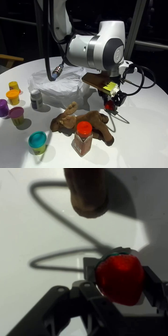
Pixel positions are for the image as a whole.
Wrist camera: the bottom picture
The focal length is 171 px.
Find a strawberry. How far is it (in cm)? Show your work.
Position in the image: (121, 282)
Endpoints: (116, 302), (122, 254)
Size in pixels = sqrt((122 - 116)^2 + (302 - 254)^2) = 48 px
Actual size: about 4.3 cm
Depth = focal length * actual size / size in pixels = 171 * 4.3 / 48 = 15.3 cm
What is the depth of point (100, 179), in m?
0.111
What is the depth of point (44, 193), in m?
0.163
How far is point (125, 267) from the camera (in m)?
0.144
